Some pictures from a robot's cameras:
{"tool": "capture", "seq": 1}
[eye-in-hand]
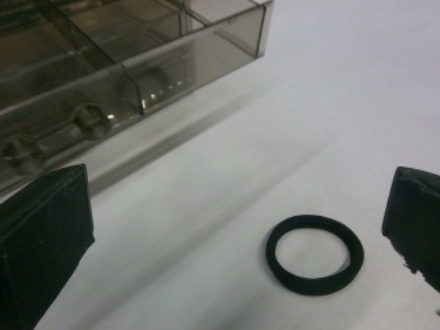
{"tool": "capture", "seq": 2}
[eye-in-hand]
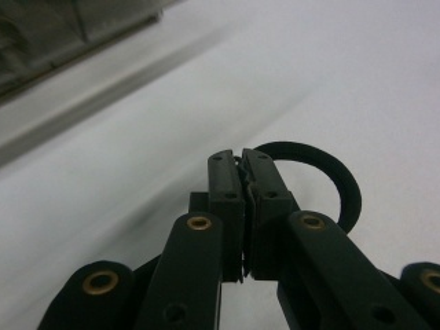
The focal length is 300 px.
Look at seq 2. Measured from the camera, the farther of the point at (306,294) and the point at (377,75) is the point at (377,75).
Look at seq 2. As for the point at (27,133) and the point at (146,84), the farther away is the point at (146,84).
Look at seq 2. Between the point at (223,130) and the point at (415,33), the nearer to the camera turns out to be the point at (223,130).
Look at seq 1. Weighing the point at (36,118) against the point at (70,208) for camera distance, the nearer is the point at (70,208).
